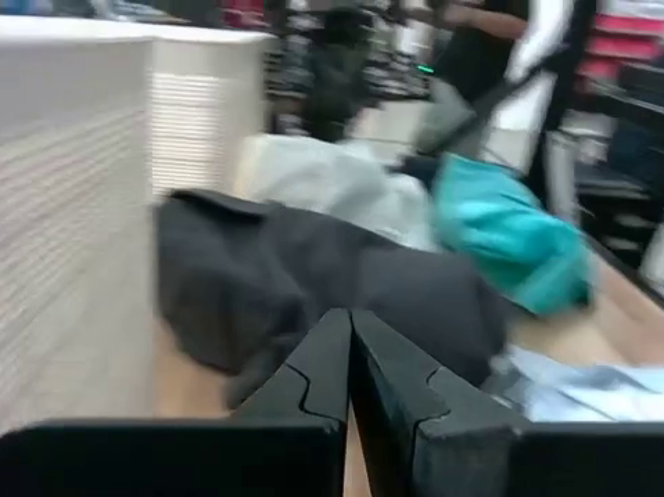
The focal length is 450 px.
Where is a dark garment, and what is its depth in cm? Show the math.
Position in the image: (266, 263)
Opposite edges: (160, 300), (491, 288)
Apparent size = √((491 - 160)² + (300 - 288)²) = 331 px
Real size ≈ 23.8 cm
Depth = focal length · real size / apparent size = 450 · 23.8 / 331 = 32.4 cm
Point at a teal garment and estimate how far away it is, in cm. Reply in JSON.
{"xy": [524, 247], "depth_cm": 41.6}
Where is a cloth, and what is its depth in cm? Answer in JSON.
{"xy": [322, 177], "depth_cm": 45.8}
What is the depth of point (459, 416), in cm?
5.9
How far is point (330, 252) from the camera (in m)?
0.350
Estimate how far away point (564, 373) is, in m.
0.343
